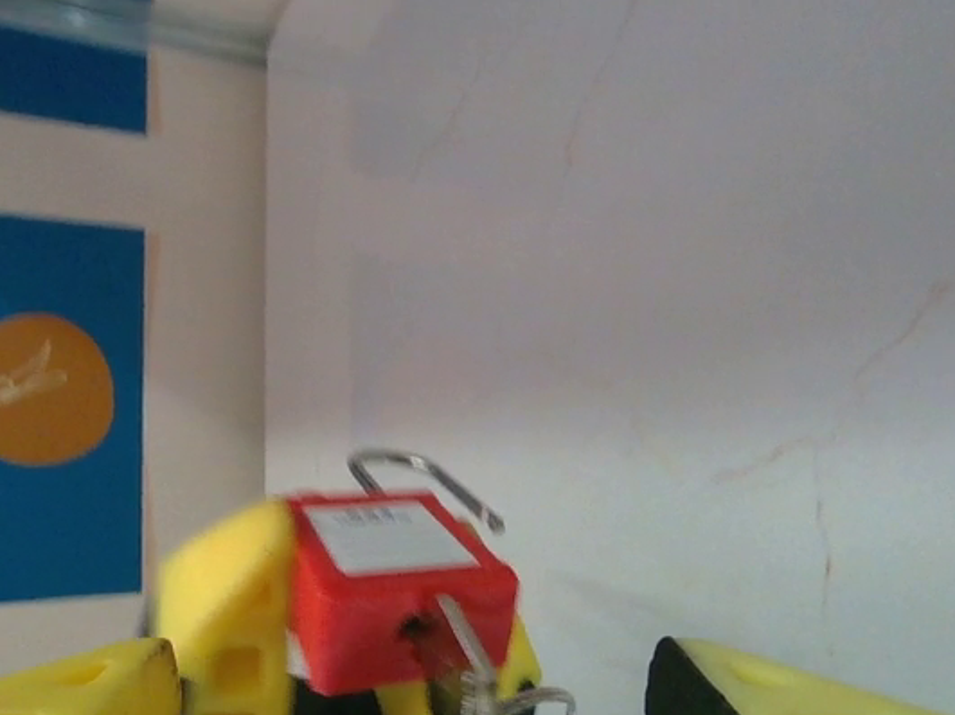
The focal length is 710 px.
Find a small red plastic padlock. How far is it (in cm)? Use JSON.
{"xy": [380, 552], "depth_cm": 13.2}
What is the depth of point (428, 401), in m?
0.42
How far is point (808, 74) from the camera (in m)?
0.20
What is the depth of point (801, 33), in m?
0.20
